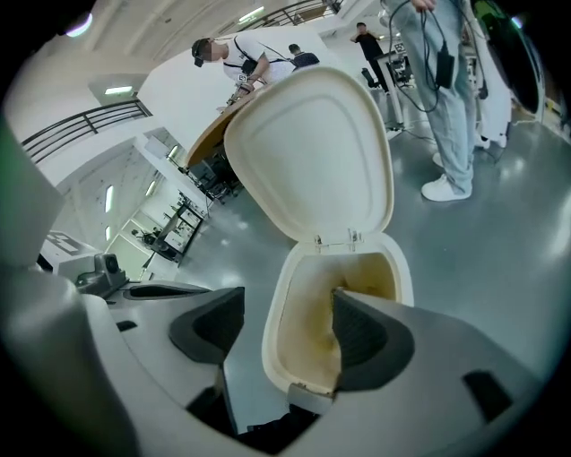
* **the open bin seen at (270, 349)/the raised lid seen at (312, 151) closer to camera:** the raised lid
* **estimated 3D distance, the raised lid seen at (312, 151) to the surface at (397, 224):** 0.640 meters
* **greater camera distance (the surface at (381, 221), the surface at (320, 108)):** the surface at (381, 221)
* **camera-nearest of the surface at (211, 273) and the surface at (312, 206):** the surface at (312, 206)
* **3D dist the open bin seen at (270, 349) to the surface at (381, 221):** 0.264 meters
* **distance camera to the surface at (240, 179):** 0.187 meters
